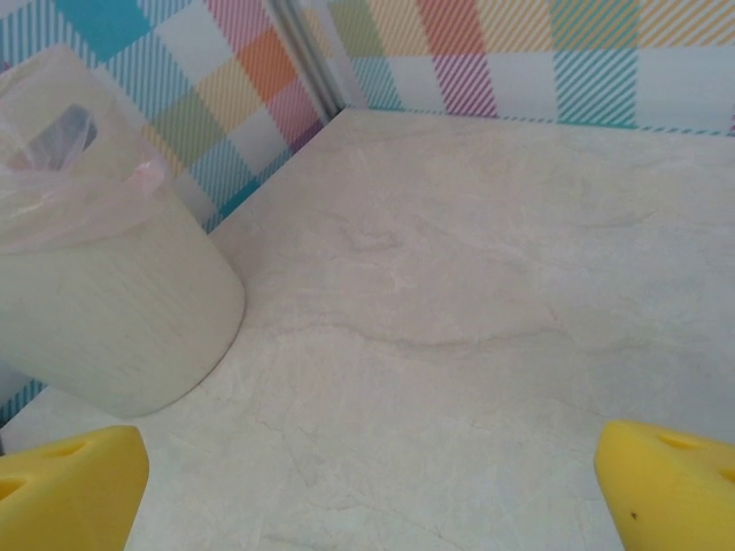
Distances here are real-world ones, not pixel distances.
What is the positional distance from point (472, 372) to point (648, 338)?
13.3 cm

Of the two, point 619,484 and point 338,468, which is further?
point 338,468

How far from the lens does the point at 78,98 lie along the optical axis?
0.34 metres

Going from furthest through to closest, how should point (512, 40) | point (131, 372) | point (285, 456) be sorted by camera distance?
point (512, 40)
point (131, 372)
point (285, 456)

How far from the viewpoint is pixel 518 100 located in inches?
22.70

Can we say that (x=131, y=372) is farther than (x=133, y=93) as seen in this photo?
No

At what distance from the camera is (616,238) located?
40.3 centimetres

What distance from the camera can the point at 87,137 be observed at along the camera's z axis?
0.35 metres

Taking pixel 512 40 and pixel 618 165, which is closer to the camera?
pixel 618 165

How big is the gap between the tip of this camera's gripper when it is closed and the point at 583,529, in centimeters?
25.6

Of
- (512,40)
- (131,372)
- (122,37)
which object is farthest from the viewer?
(122,37)

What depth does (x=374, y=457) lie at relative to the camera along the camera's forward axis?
1.172 ft

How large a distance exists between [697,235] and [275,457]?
1.327ft

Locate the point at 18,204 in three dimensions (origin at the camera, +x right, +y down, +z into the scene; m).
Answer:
(-0.236, -0.050, 0.308)

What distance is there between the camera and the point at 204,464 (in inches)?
16.36

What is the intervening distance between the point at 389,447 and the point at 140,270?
258 millimetres

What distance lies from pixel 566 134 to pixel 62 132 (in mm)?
500

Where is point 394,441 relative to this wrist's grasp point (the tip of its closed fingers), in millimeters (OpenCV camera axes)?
(24, 96, 267)

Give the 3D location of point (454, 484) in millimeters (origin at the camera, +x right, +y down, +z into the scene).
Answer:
(66, 149, 321)

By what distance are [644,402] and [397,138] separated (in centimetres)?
48.2

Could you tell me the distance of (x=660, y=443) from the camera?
77 millimetres

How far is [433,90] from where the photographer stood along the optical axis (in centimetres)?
66.2

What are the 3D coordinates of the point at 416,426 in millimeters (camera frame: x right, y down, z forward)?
(43, 120, 360)

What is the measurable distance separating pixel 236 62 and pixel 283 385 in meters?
0.53

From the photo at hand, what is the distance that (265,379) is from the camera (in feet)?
1.49

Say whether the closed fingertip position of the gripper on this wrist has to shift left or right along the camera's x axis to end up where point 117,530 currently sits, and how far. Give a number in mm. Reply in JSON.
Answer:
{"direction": "left", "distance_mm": 48}

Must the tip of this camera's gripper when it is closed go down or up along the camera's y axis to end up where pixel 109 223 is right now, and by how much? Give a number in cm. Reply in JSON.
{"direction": "up", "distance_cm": 7.8}
